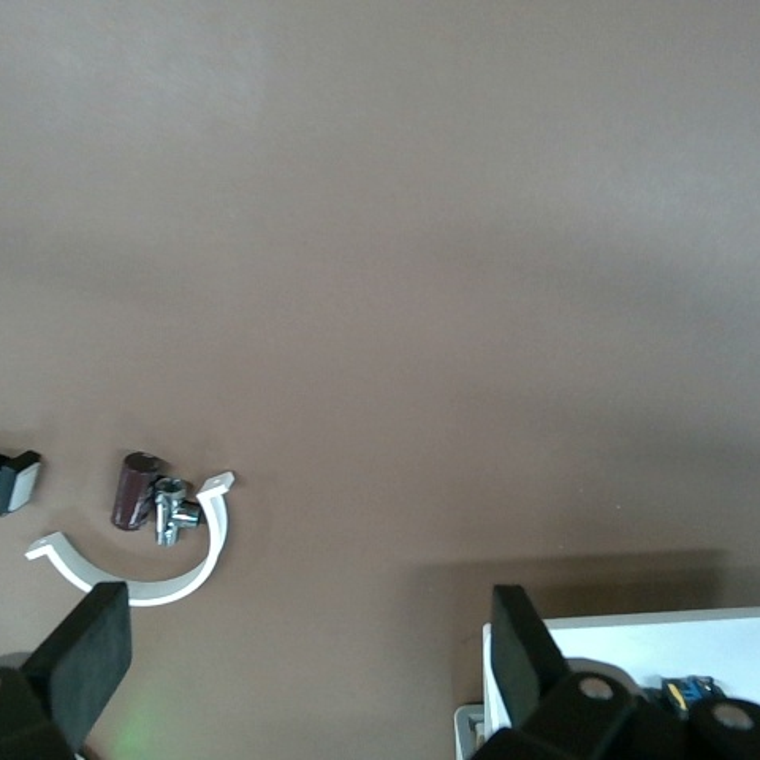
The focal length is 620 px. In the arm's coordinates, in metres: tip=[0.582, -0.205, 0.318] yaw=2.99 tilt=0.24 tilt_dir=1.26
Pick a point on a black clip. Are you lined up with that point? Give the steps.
Black clip: at (3, 475)
Going straight down, the gripper lands at: (350, 332)
Error right in the image ≈ -0.282 m
Error up in the image ≈ -0.112 m
Image right, in the arm's axes = (cos(yaw), sin(yaw)) = (cos(2.99), sin(2.99)) = (-0.989, 0.151)
Image up, in the arm's axes = (-sin(yaw), cos(yaw)) = (-0.151, -0.989)
Move = error right * image right + error up * image up = -0.282 * (-0.989, 0.151) + (-0.112) * (-0.151, -0.989) = (0.296, 0.068) m
Goal = tip + move = (0.582, -0.205) + (0.296, 0.068) = (0.878, -0.137) m
Distance to move = sqrt(0.296^2 + 0.068^2) = 0.304 m
Lined up (within 0.02 m)? 0.304 >= 0.02, so no
